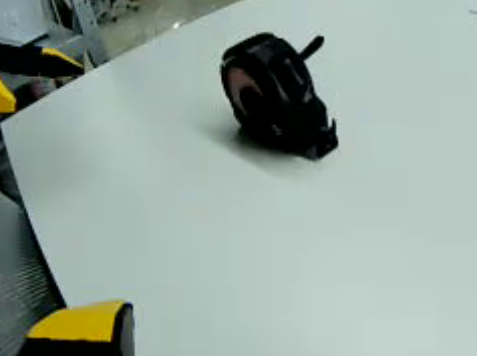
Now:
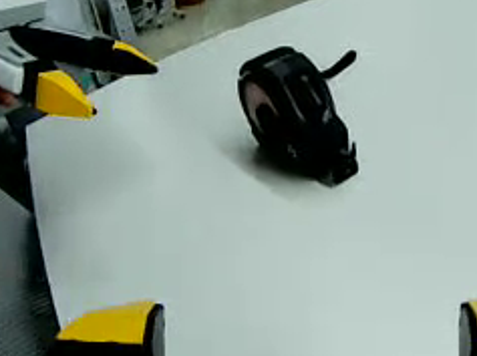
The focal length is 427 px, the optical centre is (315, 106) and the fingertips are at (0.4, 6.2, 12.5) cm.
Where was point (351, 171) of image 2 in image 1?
[331, 146]
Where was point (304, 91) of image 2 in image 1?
[288, 73]
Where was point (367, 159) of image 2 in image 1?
[344, 137]
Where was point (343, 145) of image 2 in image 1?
[323, 123]
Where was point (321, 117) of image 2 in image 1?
[302, 97]
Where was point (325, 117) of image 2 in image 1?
[305, 97]
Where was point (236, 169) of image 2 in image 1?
[220, 150]
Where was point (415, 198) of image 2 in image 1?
[393, 170]
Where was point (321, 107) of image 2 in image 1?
[302, 88]
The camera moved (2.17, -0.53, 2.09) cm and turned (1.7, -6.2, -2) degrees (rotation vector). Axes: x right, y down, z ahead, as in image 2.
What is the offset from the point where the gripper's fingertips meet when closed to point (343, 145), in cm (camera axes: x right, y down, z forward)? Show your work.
In image 1: (323, 123)
Lens distortion: small
With the camera's turn undone = (323, 123) rotated by (-1.7, 6.2, 2) degrees = (369, 137)
Shift in x = 369 − 343 = 26 px
Pixels from centre = 369 − 315 = 54 px
Depth = (focal length × move right − pixels from centre × move ahead) ÷ shift = (427 × 2.17 − 54 × 2.09) ÷ 26 = (926.59 − 112.86) ÷ 26 = 813.73 ÷ 26 = 31.3 cm
Right of the camera = (x − centre x) × depth ÷ focal length = (343 − 315) × 31.3 ÷ 427 = 2.1 cm
Down from the camera = (y − centre y) × depth ÷ focal length = (145 − 106) × 31.3 ÷ 427 = 2.9 cm
Offset = (right, down, depth) − fingertips = (2.1, 2.9, 31.3) − (0.4, 6.2, 12.5) = (1.7, -3.3, 18.8) cm
Between the fingers? no
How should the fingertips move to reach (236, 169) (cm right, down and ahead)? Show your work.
In image 1: (220, 150)
Lens distortion: small
With the camera's turn undone = (220, 150) rotated by (-1.7, 6.2, 2) degrees = (266, 159)
Shift in x = 266 − 236 = 30 px
Pixels from centre = 266 − 315 = -49 px
Depth = (focal length × move right − pixels from centre × move ahead) ÷ shift = (427 × 2.17 − (-49) × 2.09) ÷ 30 = (926.59 − (-102.41)) ÷ 30 = 1029 ÷ 30 = 34.3 cm
Right of the camera ≈ -6.5 cm
Down from the camera ≈ 5.2 cm
Offset = (right, down, depth) − fingertips = (-6.5, 5.2, 34.3) − (0.4, 6.2, 12.5) = (-6.9, -1.0, 21.8) cm
Between the fingers? no
